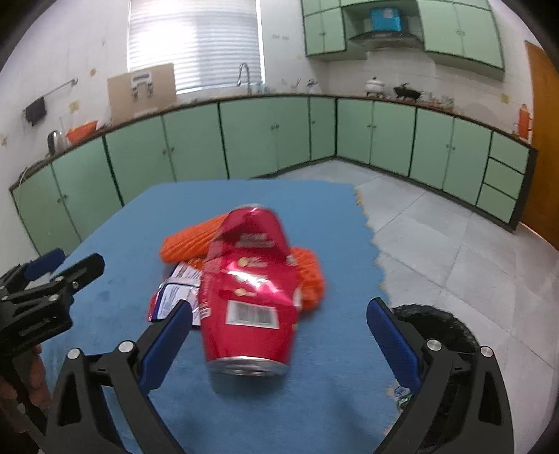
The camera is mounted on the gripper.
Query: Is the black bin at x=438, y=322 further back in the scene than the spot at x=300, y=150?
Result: no
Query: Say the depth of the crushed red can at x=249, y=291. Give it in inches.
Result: About 6.3 inches.
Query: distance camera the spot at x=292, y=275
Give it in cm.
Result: 17.8 centimeters, roughly.
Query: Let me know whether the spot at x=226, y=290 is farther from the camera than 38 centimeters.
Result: no
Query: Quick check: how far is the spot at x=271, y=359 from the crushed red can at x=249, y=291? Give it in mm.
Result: Around 57 millimeters, point to point.
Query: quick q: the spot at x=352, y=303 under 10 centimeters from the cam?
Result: no
